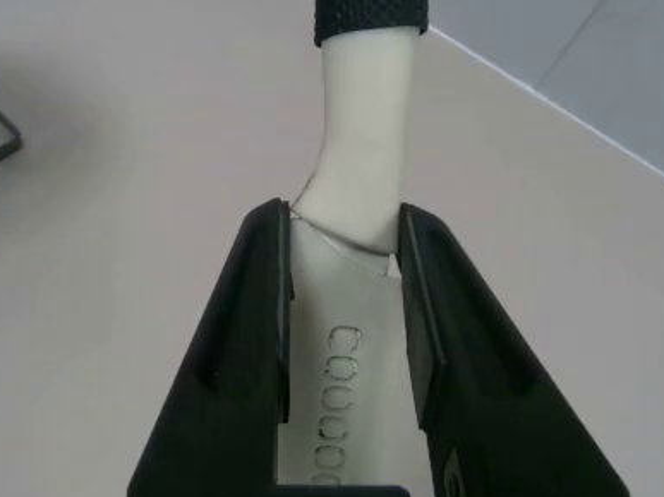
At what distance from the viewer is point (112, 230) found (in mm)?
352

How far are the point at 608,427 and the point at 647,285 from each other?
5.47 inches

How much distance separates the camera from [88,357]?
12.07 inches

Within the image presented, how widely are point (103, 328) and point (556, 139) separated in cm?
42.0

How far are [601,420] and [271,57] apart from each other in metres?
0.38

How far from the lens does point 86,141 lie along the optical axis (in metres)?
0.38

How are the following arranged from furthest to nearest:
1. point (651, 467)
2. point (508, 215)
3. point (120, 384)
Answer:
point (508, 215)
point (651, 467)
point (120, 384)

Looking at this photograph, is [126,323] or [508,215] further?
[508,215]

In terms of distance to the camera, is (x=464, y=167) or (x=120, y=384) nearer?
(x=120, y=384)

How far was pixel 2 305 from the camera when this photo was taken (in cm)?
31.1

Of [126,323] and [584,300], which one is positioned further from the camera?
[584,300]

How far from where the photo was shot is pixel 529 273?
434mm

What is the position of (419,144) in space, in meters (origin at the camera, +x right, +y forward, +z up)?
(0.072, 0.469, 0.087)

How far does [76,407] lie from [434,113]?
0.37m

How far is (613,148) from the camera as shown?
0.50 m

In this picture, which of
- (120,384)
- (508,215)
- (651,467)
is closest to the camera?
(120,384)

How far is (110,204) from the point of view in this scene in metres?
0.36

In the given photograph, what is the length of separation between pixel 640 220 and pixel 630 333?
118 millimetres

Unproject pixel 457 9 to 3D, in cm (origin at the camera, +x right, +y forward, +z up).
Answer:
(11.0, 49.9, 21.3)

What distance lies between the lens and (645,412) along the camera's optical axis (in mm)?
397

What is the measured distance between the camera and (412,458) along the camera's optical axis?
32.7 cm

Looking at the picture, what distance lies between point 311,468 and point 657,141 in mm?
475

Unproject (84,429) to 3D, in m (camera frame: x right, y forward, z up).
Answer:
(-0.130, 0.287, -0.095)
